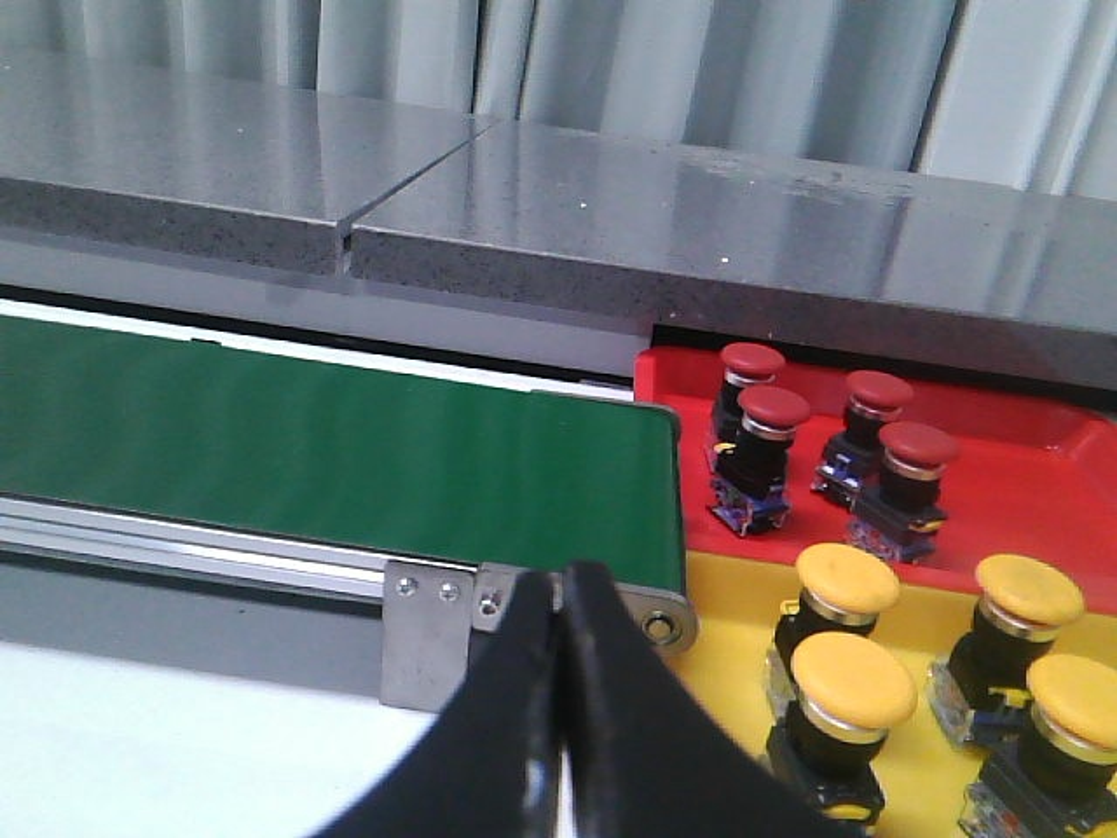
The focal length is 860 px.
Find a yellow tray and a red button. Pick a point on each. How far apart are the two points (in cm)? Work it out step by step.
Yellow tray: at (739, 594), depth: about 40.3 cm
Red button: at (781, 409), depth: about 44.1 cm
Gap across the image: about 9.1 cm
Depth gap = 44.1 - 40.3 = 3.8 cm
Straight-line distance = sqrt(gap across the image^2 + depth gap^2) = sqrt(9.1^2 + 3.8^2) = 9.9 cm
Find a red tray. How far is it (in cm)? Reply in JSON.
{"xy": [1030, 489], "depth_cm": 55.1}
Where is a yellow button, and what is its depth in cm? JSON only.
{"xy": [850, 676], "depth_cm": 27.2}
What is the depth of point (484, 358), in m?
0.643
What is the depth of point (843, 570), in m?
0.327
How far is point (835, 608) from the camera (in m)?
0.316
